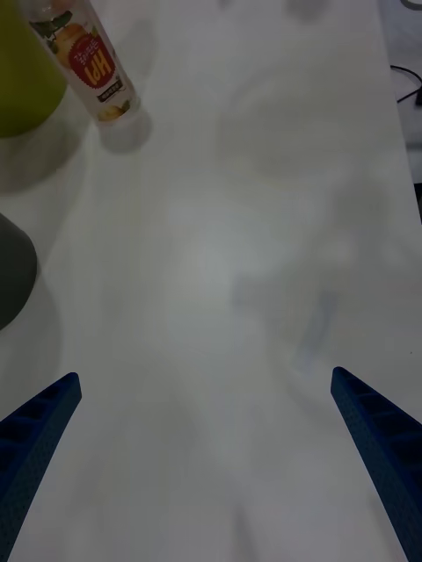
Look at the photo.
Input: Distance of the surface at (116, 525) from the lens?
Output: 30.5 centimeters.
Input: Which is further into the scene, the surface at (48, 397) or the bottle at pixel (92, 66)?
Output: The bottle at pixel (92, 66).
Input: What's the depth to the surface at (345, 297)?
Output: 32.8 centimeters.
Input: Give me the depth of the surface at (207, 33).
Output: 46.0 centimeters.
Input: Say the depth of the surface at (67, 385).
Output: 13.7 centimeters.
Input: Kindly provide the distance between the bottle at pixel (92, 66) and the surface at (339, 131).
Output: 27.3 centimeters.
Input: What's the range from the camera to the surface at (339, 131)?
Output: 37.9 centimeters.
